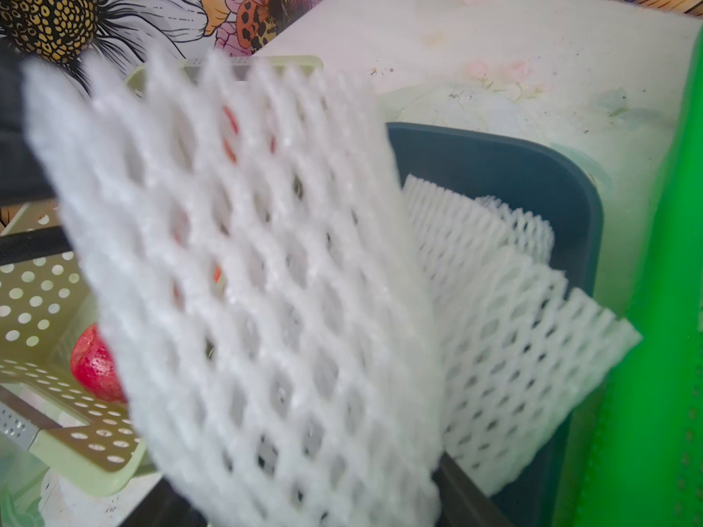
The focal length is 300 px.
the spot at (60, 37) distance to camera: 298 mm
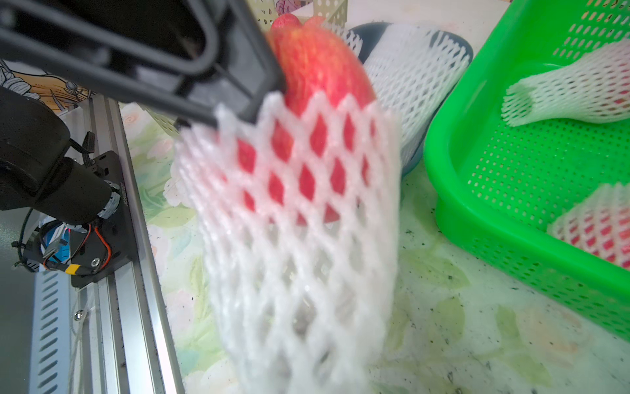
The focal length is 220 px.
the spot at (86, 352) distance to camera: 216 mm
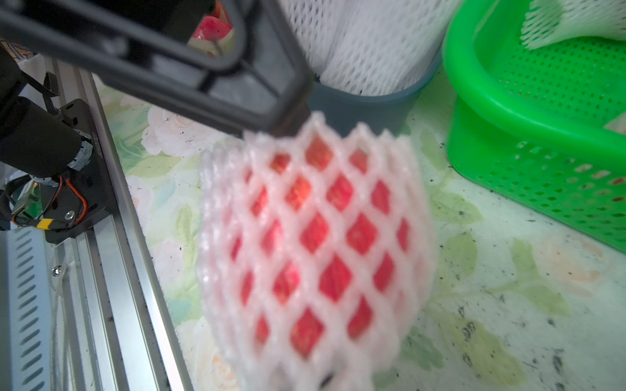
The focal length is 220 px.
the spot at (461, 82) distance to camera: 114 mm
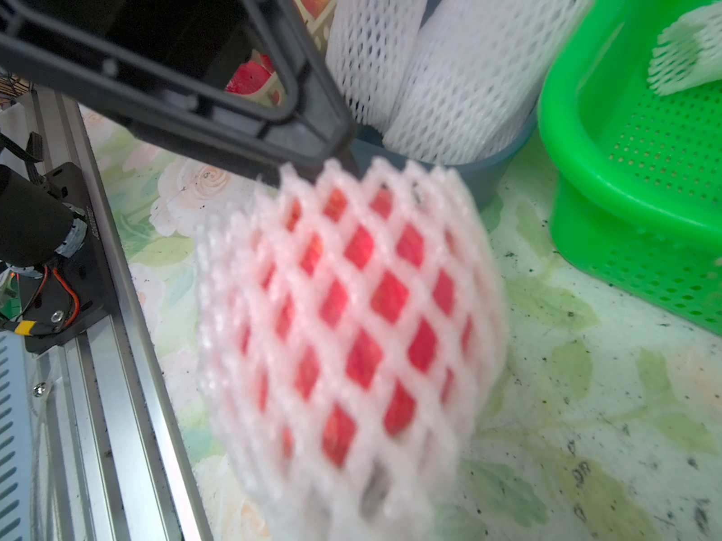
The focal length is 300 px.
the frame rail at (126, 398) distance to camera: 214 mm
